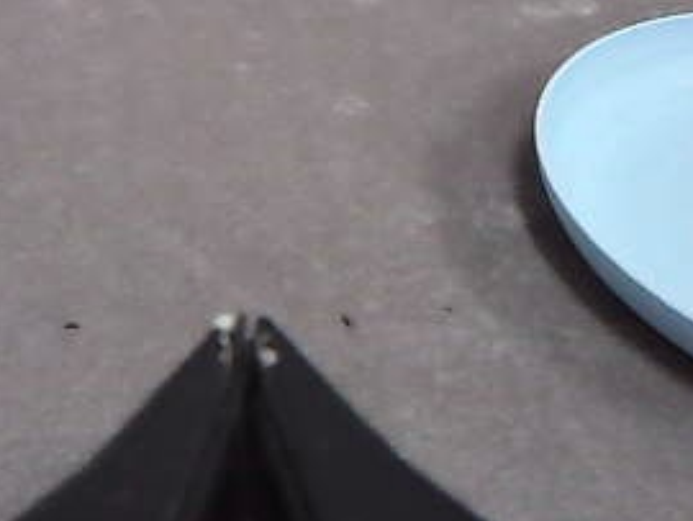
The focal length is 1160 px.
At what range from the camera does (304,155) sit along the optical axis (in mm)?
377

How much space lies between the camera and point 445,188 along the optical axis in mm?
368

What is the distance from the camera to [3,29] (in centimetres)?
42.7

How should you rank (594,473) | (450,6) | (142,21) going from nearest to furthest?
(594,473) → (142,21) → (450,6)

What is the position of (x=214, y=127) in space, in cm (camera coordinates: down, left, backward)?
(-4.4, 4.4, -38.6)

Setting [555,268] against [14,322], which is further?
[555,268]

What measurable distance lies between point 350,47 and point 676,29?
4.54 inches

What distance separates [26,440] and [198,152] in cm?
12.7

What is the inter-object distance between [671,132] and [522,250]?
8.1cm

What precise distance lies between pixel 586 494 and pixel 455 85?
182 mm

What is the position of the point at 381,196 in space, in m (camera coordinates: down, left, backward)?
(-0.020, -0.011, -0.363)

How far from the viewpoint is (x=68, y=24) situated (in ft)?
1.426

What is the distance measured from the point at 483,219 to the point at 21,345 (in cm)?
14.2

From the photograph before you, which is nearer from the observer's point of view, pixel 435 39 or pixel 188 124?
pixel 188 124

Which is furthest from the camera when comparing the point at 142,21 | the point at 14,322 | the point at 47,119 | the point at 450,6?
the point at 450,6

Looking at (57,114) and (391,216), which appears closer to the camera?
(391,216)

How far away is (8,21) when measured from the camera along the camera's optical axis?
43.1 centimetres

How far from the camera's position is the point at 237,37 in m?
0.435

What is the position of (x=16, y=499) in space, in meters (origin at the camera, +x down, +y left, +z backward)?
(0.053, 0.073, -0.262)

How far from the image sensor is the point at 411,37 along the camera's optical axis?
44.5 cm

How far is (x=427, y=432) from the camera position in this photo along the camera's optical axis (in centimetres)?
28.9

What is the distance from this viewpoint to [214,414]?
10.6 centimetres

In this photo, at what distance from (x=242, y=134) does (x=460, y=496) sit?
6.13 inches
